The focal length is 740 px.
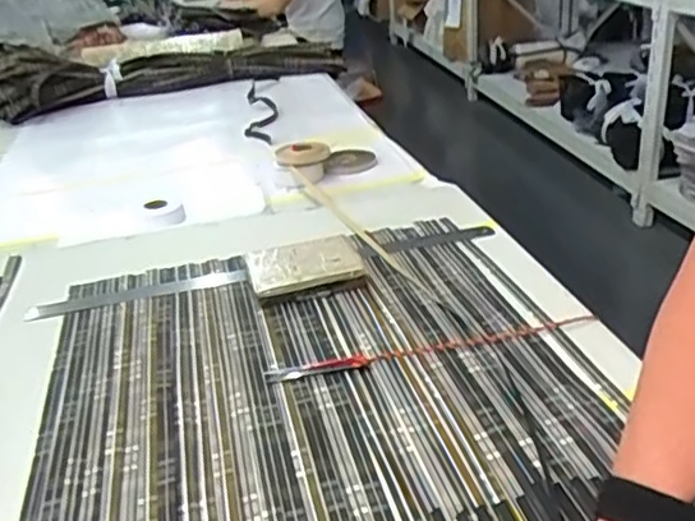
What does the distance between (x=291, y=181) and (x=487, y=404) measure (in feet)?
2.400

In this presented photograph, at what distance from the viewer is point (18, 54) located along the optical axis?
1619 millimetres

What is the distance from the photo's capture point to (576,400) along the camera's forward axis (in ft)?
2.277

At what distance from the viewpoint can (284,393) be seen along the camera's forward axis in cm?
74.9

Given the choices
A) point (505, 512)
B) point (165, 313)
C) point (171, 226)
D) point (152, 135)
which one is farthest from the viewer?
point (152, 135)

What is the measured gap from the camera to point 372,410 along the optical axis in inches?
28.04

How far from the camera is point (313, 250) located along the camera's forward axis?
969 mm

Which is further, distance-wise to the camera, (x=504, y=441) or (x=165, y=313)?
(x=165, y=313)

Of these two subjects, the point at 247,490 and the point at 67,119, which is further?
the point at 67,119

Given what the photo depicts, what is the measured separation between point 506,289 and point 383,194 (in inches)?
16.32

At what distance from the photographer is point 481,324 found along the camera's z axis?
2.707 feet

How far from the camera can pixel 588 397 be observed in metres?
0.695

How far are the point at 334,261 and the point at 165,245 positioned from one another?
316mm

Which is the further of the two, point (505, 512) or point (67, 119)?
point (67, 119)

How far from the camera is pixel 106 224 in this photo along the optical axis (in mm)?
1164

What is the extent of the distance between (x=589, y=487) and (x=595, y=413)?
0.296 feet

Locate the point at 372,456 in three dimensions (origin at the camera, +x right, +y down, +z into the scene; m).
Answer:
(0.022, 0.175, 0.658)

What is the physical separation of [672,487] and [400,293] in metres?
0.592

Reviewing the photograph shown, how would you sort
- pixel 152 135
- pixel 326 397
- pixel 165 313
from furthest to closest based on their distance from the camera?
pixel 152 135, pixel 165 313, pixel 326 397

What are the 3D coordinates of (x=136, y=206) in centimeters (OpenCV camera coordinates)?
(-33.6, -8.6, 117.2)

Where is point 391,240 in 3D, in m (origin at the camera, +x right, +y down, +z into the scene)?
(0.063, -0.028, 1.053)

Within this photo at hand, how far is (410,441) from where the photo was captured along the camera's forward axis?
0.671 meters

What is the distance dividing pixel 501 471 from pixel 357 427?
0.467 ft
